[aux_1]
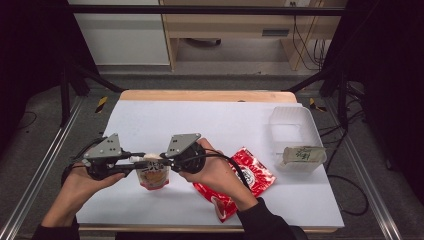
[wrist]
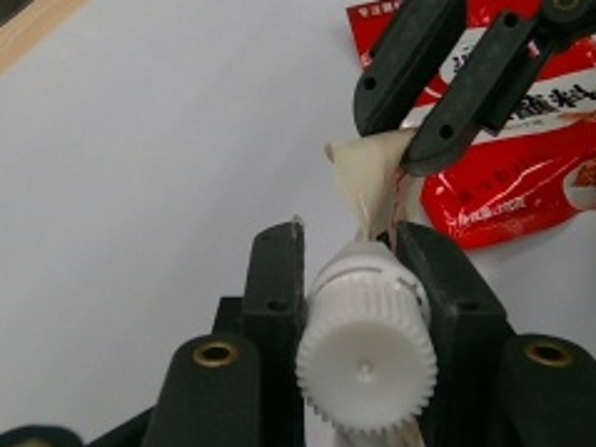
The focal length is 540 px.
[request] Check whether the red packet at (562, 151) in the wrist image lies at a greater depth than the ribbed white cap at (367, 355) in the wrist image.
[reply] Yes
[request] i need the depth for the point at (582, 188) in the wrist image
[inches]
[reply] Looks like 11.6 inches.
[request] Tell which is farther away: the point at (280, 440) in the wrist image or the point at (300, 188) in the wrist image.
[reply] The point at (300, 188) in the wrist image is deeper.
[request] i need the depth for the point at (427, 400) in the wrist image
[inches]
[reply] The camera is 3.1 inches from the point at (427, 400) in the wrist image.
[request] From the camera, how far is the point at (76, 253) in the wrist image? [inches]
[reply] Roughly 12.6 inches from the viewpoint.
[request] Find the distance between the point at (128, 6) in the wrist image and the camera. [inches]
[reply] Roughly 18.7 inches.
